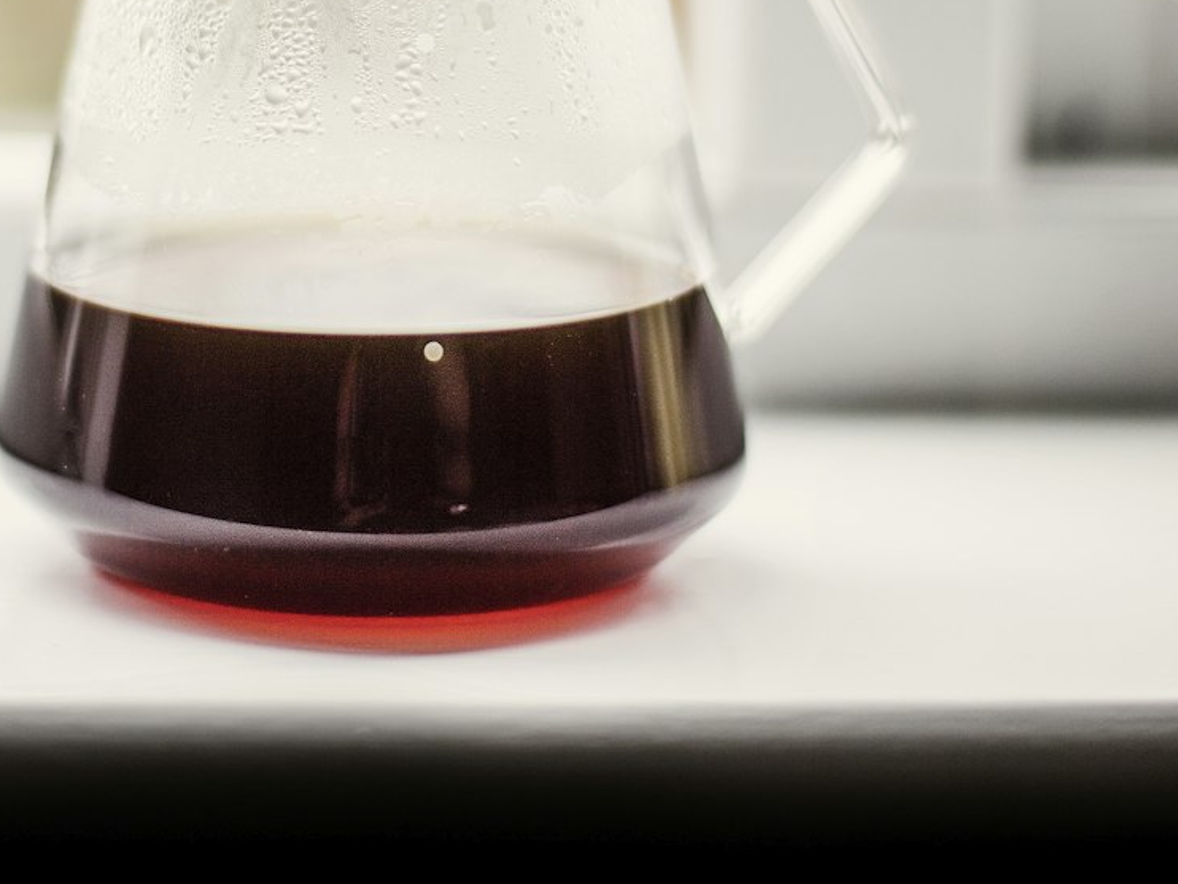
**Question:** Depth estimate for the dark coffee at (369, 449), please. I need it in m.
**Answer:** 0.466 m.

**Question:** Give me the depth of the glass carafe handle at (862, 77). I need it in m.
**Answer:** 0.529 m.

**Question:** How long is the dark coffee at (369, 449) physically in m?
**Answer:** 0.109 m.

